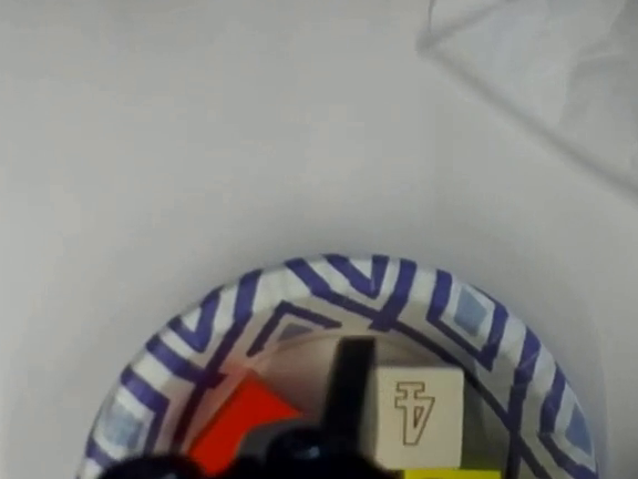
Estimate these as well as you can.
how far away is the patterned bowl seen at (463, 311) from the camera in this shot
about 24.8 cm
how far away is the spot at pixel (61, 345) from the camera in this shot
about 28.2 cm
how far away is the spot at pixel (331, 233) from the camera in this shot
about 28.6 cm
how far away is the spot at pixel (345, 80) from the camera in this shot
about 28.9 cm
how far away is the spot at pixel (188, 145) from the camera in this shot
about 28.7 cm
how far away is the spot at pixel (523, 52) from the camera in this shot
about 28.4 cm
